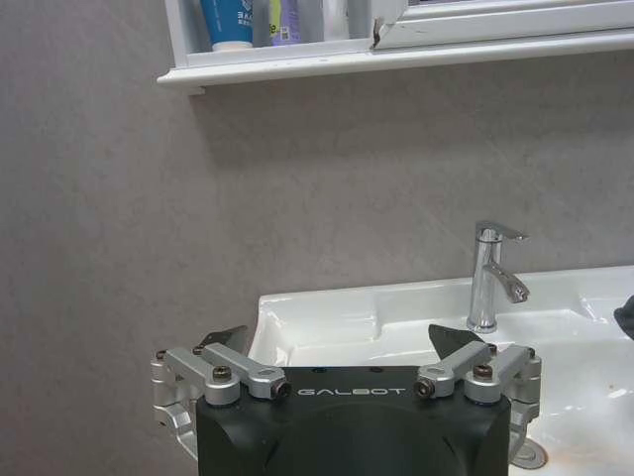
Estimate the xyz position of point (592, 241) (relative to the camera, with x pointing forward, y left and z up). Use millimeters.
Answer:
(725, -515, 2)

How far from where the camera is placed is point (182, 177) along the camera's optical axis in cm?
68.4

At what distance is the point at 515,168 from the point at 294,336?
1.614ft

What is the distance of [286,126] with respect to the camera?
0.662 meters

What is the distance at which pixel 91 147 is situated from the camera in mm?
671

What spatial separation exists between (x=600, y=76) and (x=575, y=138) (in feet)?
0.336

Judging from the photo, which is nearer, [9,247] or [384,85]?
[384,85]

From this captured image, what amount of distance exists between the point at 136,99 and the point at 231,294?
378 mm

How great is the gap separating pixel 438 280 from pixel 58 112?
73.5 centimetres

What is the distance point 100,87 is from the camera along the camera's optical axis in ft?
2.116

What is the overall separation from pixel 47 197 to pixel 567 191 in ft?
3.075

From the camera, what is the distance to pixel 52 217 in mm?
703

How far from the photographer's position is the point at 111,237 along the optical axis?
713 mm

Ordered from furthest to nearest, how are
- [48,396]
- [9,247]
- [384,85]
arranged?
[48,396] > [9,247] > [384,85]

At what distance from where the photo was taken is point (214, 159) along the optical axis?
67.6cm

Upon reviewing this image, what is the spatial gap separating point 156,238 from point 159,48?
323mm

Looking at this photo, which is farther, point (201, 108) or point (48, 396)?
point (48, 396)

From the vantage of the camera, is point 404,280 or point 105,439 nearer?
point 404,280

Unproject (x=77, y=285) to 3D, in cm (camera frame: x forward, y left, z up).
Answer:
(73.8, 46.0, -8.1)

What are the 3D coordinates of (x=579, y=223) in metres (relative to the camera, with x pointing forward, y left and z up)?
(0.715, -0.482, 0.035)

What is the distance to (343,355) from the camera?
65.1cm

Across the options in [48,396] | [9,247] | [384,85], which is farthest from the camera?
[48,396]

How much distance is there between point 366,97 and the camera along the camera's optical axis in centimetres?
65.1
